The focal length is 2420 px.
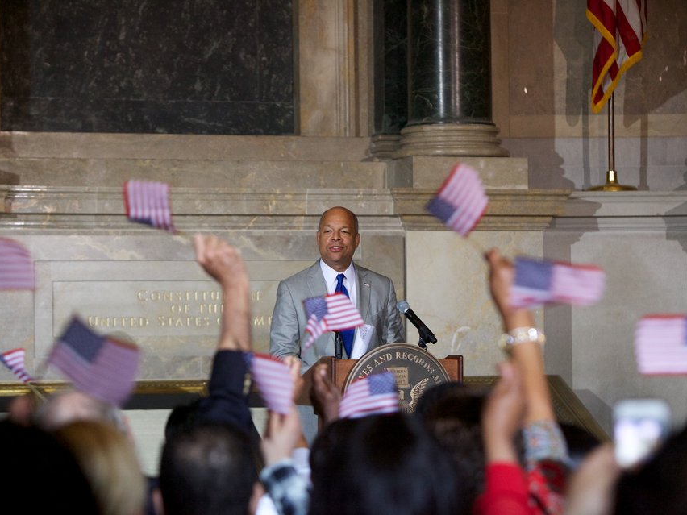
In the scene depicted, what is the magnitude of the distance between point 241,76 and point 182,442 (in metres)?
16.3

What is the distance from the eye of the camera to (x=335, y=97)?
20938 millimetres

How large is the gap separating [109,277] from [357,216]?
1999mm

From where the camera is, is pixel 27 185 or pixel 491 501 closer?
pixel 491 501

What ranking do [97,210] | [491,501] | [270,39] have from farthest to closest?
[270,39] > [97,210] > [491,501]

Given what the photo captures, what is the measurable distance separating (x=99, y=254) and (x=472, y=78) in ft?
10.8

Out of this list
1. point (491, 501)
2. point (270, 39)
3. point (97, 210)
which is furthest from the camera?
point (270, 39)

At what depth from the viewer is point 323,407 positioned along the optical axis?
6.88 metres

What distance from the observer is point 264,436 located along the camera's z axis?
5852mm

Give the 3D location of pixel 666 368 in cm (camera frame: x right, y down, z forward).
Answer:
(88, 30, 658)

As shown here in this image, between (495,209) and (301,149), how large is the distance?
277 centimetres

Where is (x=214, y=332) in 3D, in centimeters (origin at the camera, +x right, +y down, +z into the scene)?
(-98, 57, 1844)

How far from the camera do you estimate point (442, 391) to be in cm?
610

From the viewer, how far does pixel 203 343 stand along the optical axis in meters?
18.4

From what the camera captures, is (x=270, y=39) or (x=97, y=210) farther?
(x=270, y=39)

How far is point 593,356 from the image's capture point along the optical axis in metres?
19.6

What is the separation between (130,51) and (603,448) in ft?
53.8

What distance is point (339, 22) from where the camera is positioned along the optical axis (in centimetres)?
2097

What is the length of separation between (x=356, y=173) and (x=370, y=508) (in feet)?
50.6

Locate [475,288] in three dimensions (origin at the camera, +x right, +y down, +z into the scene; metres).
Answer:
(1.00, 0.23, 18.31)

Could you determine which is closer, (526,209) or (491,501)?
(491,501)

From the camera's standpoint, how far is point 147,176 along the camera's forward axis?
19100 mm

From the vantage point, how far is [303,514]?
5262mm
